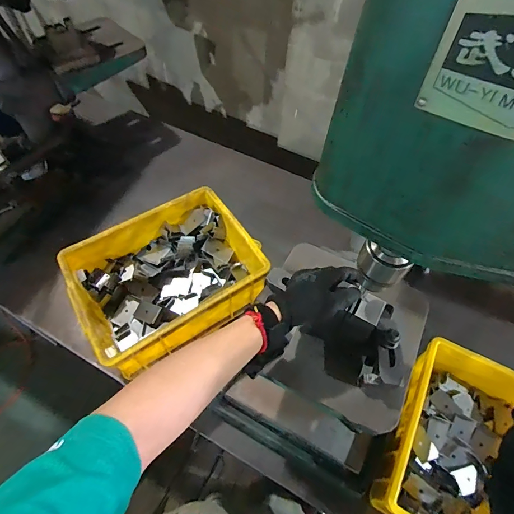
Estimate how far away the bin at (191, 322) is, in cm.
69.4
